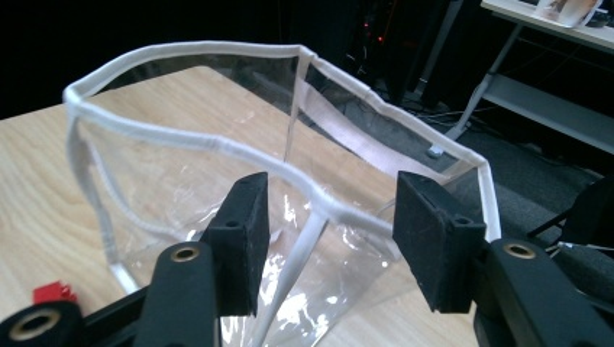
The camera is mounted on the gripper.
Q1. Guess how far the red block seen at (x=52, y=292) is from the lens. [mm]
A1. approximately 266 mm

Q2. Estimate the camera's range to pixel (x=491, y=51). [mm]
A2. approximately 1692 mm

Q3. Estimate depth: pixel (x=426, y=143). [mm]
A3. approximately 271 mm

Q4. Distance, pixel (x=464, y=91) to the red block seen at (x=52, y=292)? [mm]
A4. approximately 2104 mm

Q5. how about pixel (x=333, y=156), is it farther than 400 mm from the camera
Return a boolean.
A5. true

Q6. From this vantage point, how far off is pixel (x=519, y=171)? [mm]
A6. approximately 1699 mm

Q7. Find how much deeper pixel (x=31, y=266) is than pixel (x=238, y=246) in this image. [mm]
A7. approximately 240 mm

